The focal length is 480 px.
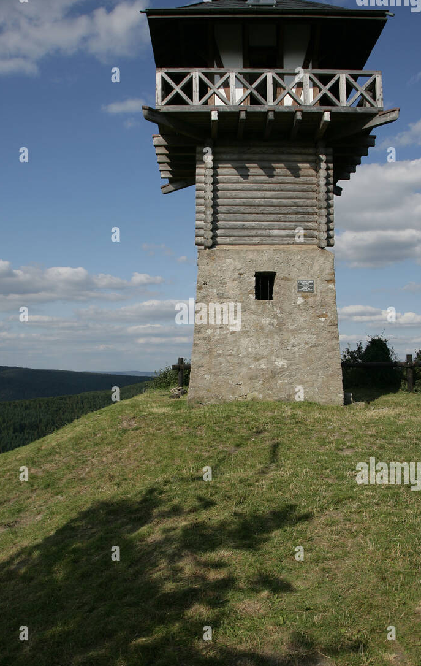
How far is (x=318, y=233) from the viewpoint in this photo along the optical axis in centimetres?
1504

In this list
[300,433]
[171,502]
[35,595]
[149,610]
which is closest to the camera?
[149,610]

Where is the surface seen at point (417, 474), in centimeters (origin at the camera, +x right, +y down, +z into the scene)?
(387, 266, 897)

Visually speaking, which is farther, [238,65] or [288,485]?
[238,65]

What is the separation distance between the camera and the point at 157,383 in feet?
76.9

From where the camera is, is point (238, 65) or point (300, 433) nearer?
point (300, 433)

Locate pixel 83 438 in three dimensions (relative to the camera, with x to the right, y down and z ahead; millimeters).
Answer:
(-3578, 2955, 13401)

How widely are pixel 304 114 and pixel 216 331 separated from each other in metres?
6.80

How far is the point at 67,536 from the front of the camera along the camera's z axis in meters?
8.37

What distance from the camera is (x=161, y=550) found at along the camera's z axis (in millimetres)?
7041

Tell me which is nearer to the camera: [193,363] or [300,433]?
[300,433]

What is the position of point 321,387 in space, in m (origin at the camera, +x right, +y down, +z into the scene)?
(3.35, 1.64, 14.48)

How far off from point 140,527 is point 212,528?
1342 millimetres

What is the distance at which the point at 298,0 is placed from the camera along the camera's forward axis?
16784 mm

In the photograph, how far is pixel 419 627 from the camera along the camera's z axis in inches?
192

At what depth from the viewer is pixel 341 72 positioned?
47.2ft

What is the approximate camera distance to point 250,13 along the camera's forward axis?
1420 centimetres

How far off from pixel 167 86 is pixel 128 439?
35.0ft

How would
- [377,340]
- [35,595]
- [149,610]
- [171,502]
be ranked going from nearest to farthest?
[149,610]
[35,595]
[171,502]
[377,340]

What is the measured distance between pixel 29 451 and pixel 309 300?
9.43 metres

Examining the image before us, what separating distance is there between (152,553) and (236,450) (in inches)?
159

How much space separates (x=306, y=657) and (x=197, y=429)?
25.3 feet

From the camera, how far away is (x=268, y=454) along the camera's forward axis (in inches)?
406
